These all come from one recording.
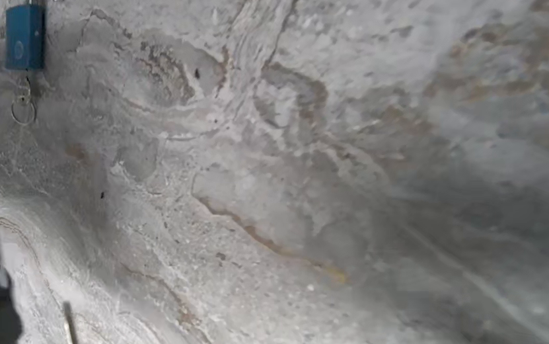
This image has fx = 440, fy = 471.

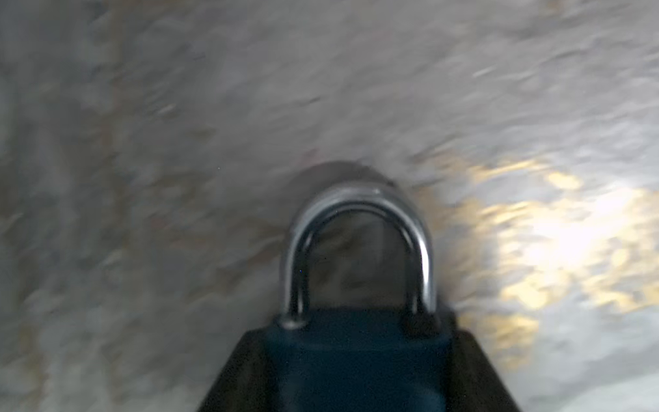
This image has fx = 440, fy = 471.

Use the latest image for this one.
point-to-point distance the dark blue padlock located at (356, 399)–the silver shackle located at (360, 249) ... 0.026 metres
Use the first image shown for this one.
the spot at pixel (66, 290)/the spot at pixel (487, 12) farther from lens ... The spot at pixel (66, 290)
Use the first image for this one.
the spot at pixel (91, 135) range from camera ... 0.225 metres
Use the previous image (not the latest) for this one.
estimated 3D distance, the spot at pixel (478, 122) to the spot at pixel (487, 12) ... 0.022 metres
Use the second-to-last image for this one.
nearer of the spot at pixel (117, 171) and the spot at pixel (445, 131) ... The spot at pixel (445, 131)
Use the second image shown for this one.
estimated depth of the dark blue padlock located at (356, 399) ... 0.089 metres
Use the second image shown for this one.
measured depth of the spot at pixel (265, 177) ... 0.097 metres
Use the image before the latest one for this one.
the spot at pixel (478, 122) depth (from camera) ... 0.125 metres
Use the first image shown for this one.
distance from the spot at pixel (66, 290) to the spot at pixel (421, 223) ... 0.202 metres
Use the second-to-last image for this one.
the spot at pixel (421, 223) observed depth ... 0.131 metres
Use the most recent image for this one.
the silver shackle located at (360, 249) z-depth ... 0.099 metres
